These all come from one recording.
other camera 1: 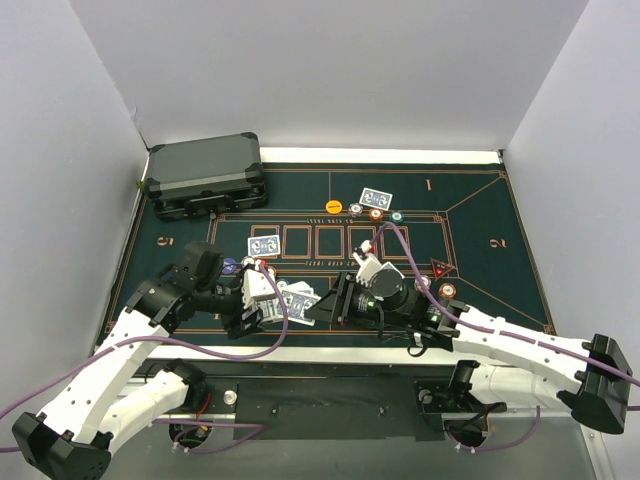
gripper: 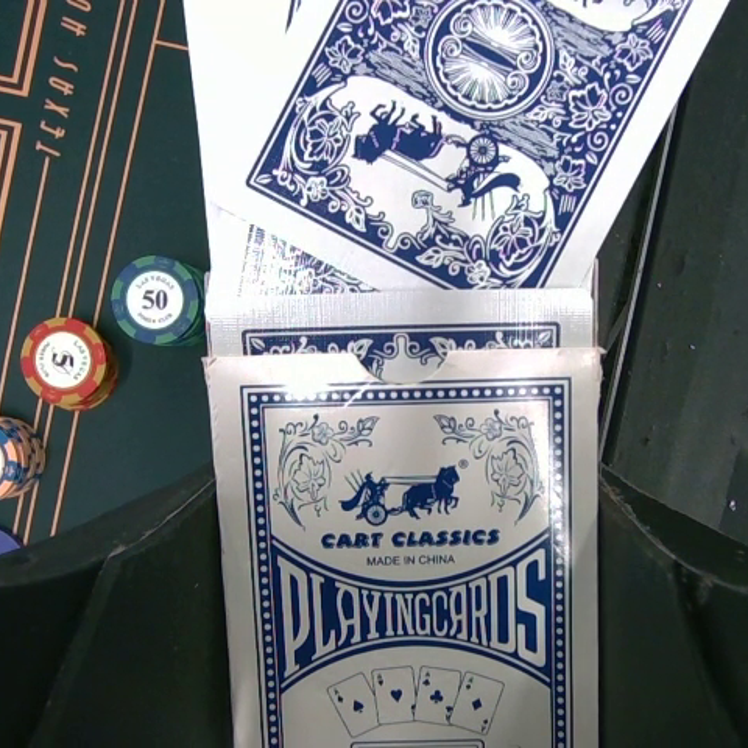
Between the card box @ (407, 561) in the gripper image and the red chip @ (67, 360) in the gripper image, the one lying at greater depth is the red chip.
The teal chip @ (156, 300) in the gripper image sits 27 centimeters from the camera.
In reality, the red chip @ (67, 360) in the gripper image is 4 centimeters wide.
